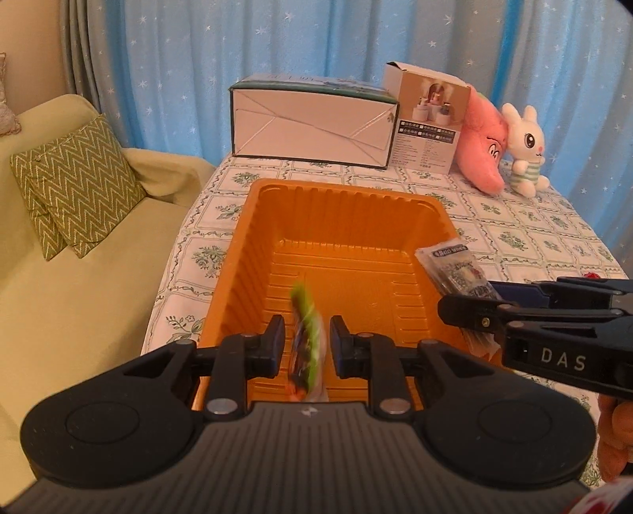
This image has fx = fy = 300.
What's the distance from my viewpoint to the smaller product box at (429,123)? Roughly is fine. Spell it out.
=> Forty-five centimetres.
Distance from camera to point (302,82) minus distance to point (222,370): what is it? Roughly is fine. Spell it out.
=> Thirty-eight centimetres.
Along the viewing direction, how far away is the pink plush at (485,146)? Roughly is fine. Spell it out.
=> Forty-seven centimetres.
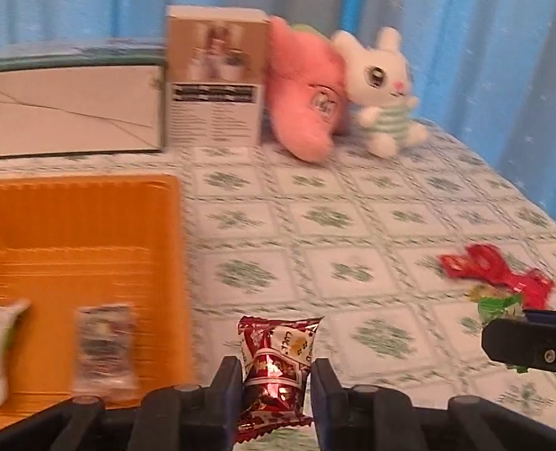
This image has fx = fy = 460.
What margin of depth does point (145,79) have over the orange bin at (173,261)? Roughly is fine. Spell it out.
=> Twenty-three centimetres.
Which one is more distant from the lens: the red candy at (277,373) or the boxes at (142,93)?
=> The boxes.
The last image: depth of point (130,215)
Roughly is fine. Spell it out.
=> Forty-two centimetres.
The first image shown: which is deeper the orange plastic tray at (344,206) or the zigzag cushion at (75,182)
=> The zigzag cushion.
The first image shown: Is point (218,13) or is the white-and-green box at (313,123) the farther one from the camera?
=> Point (218,13).
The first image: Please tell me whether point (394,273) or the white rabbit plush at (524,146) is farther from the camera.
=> The white rabbit plush at (524,146).
